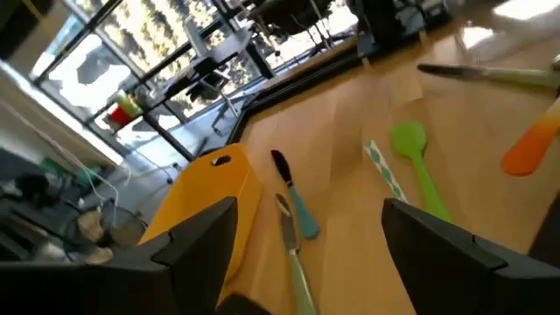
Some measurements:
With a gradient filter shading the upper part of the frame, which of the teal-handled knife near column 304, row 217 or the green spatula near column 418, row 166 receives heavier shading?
the green spatula
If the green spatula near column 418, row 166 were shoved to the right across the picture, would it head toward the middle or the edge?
the edge
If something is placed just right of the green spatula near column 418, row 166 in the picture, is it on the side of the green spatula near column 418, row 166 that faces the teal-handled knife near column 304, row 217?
no
